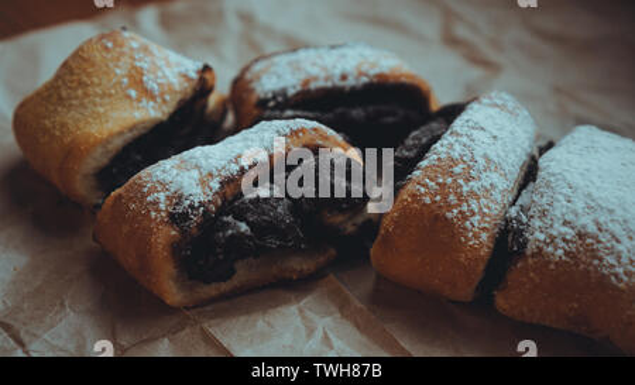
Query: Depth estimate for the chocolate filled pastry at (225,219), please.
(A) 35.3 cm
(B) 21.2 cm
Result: (B)
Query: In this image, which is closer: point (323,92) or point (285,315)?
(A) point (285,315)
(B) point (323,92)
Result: (A)
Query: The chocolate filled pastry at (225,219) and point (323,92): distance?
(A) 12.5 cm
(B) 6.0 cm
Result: (B)
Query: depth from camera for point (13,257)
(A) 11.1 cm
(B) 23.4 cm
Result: (B)
